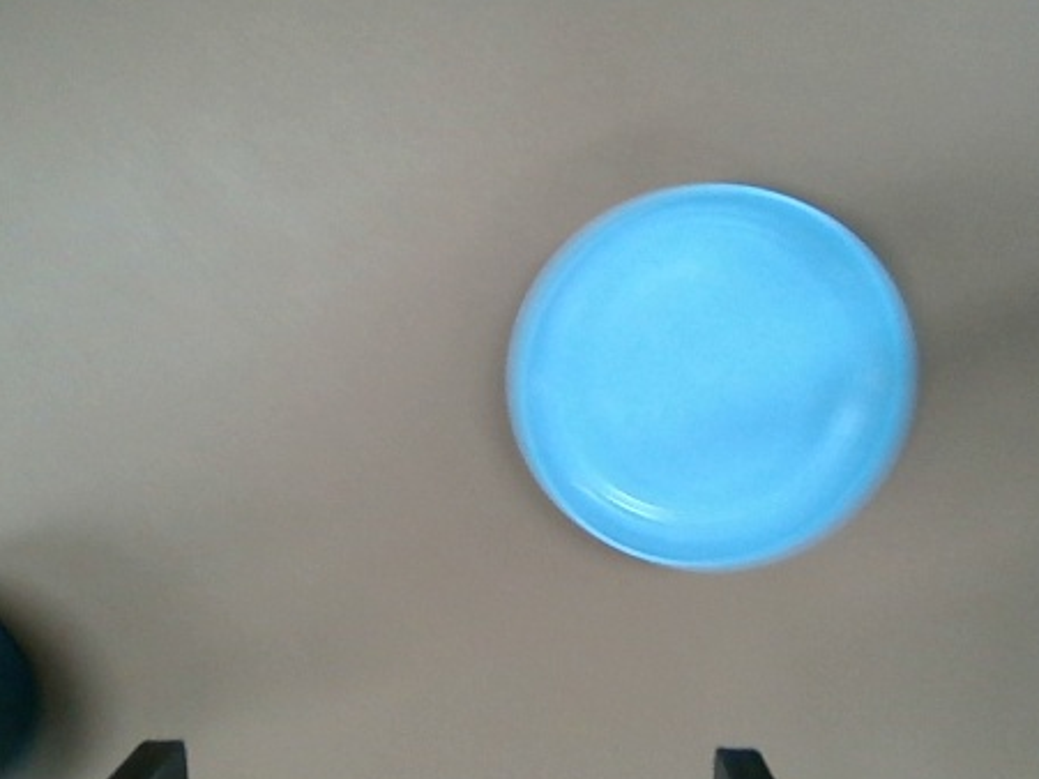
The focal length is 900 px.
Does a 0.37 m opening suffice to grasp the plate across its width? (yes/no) yes
